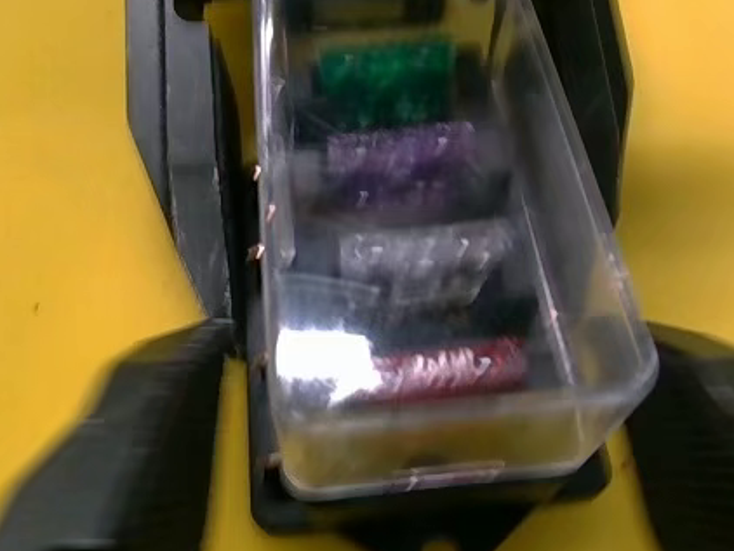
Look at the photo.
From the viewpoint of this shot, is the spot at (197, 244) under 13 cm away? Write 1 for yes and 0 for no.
1
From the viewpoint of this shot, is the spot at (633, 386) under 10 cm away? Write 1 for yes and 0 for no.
1
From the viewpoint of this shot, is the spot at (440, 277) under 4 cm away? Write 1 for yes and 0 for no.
0
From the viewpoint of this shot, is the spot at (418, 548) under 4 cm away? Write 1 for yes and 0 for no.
0
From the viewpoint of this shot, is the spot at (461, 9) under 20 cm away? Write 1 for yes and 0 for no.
1
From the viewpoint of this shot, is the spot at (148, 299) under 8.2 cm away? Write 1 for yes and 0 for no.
0
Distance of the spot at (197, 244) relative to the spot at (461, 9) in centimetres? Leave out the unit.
5.4
